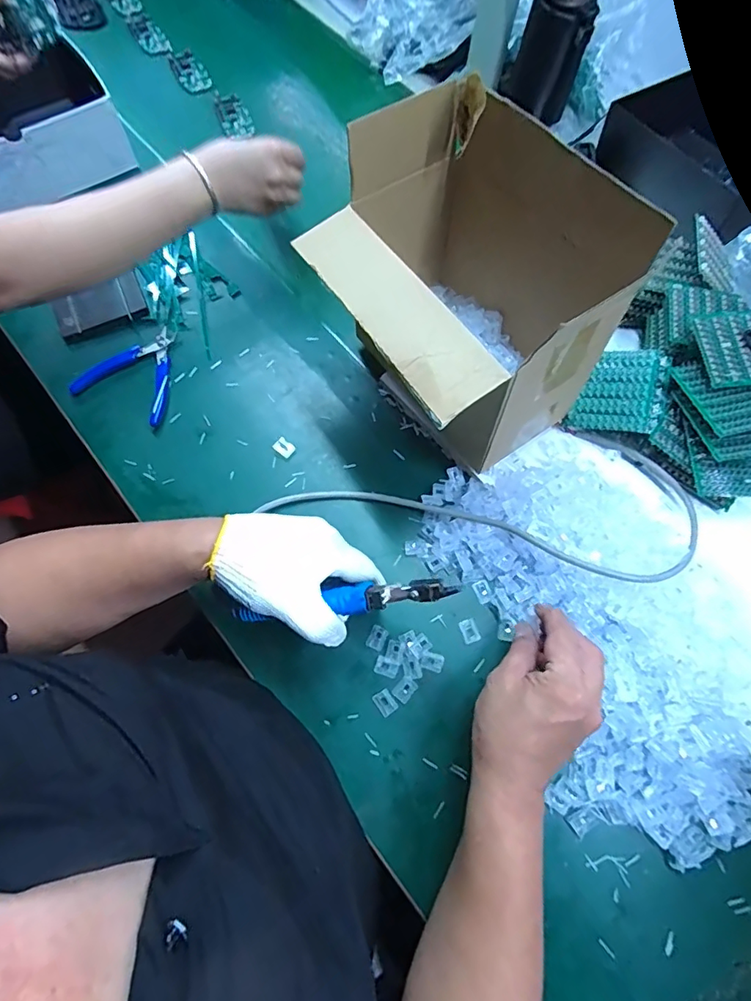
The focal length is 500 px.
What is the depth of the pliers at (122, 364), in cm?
55.8
